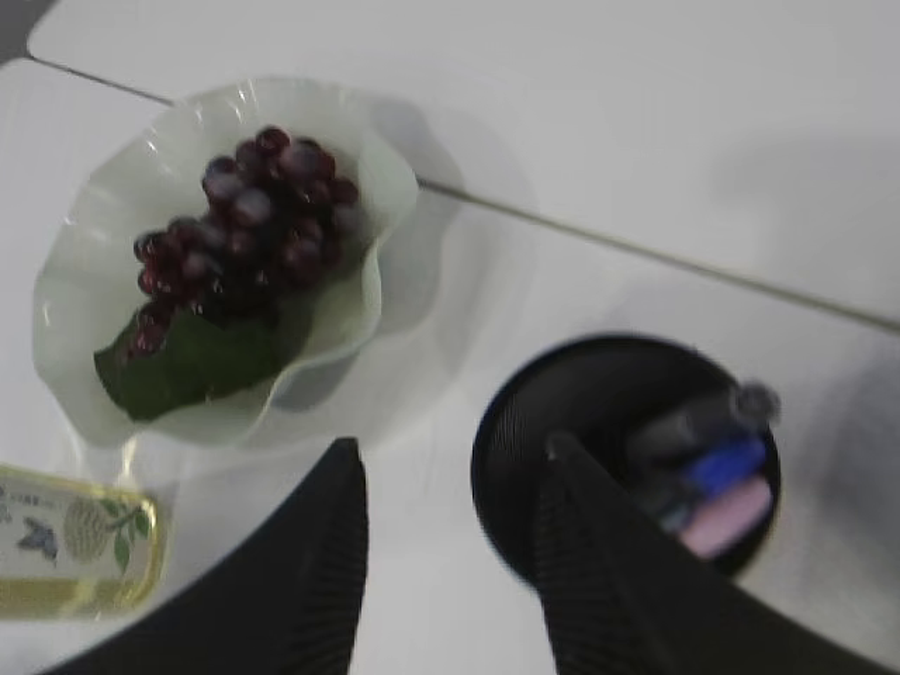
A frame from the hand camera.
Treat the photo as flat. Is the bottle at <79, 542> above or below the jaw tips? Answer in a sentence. In the photo, the bottle at <79, 542> is below the jaw tips.
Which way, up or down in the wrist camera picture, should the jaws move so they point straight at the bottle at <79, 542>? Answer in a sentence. To line up on the bottle at <79, 542>, the camera view shows the gripper should go down.
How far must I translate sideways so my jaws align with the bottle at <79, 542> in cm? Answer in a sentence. The left-right offset of the bottle at <79, 542> with respect to the end effector is 15.8 cm to the left.
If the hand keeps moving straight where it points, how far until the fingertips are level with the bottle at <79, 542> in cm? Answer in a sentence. The approach depth from the fingertips to the bottle at <79, 542> is about 13.9 cm.
